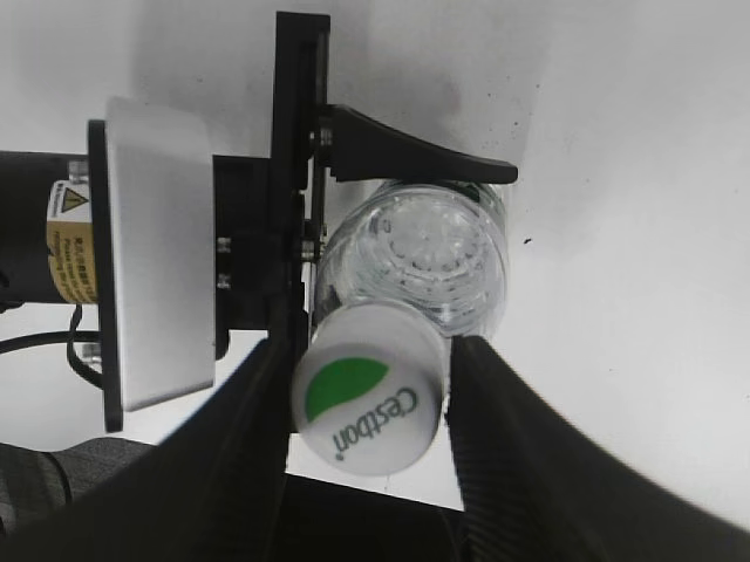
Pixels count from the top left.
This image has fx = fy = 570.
distance from fingertips to the cap?
0.9 centimeters

